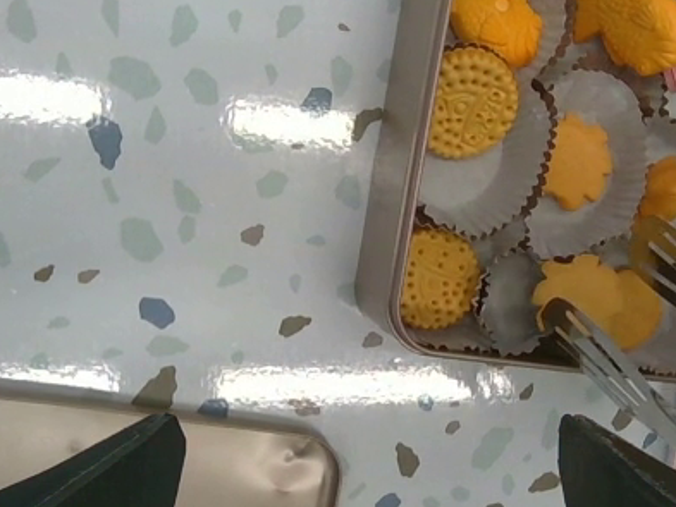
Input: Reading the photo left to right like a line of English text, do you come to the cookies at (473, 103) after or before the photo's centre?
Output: after
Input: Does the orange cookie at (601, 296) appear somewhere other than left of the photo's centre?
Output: yes
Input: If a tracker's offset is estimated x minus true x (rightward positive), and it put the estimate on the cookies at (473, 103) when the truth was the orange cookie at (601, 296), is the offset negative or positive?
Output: negative
